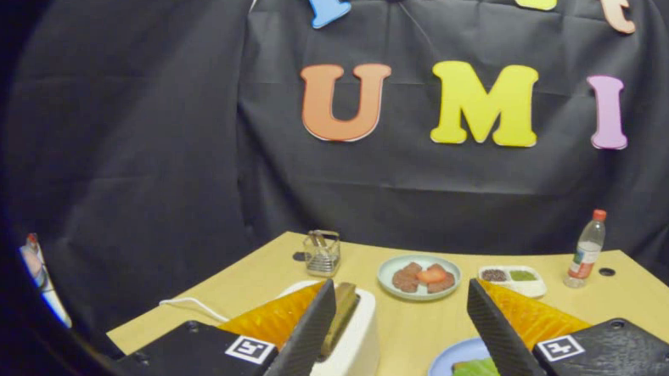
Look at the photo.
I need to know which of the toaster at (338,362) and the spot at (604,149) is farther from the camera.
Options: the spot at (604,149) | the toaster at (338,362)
the spot at (604,149)
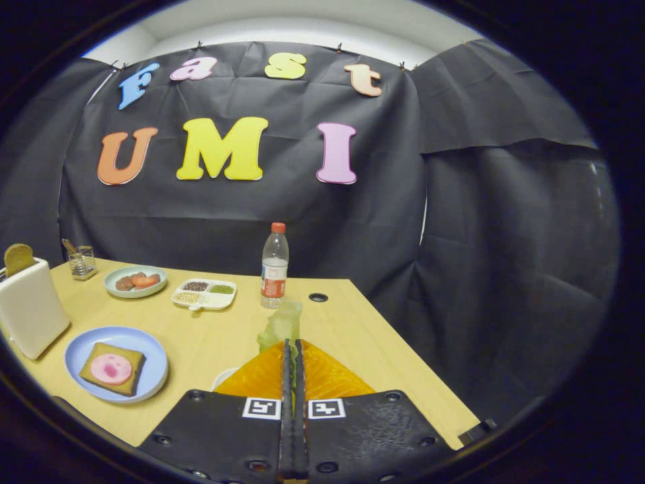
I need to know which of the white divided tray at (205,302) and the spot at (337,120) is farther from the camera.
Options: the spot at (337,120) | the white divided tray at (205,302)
the spot at (337,120)
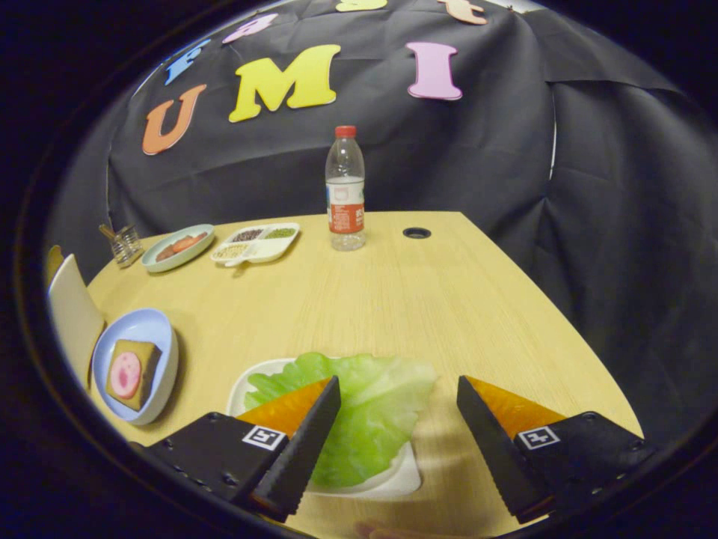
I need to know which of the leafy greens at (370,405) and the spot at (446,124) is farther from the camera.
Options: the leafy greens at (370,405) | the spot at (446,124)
the spot at (446,124)
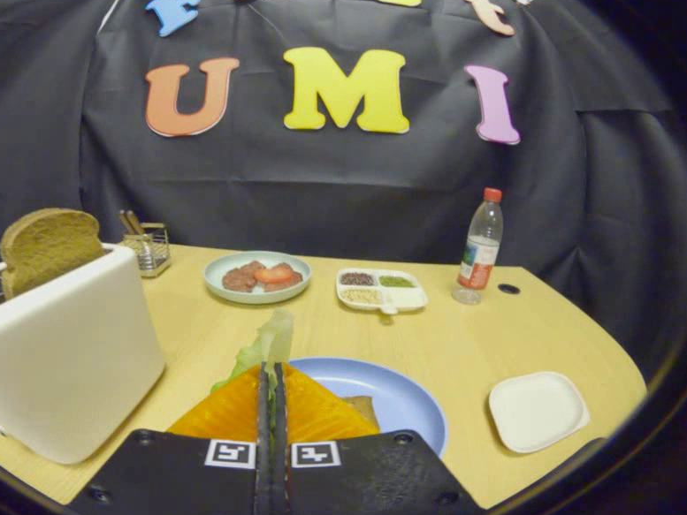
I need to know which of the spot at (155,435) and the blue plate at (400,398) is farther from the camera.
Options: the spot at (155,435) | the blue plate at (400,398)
the blue plate at (400,398)
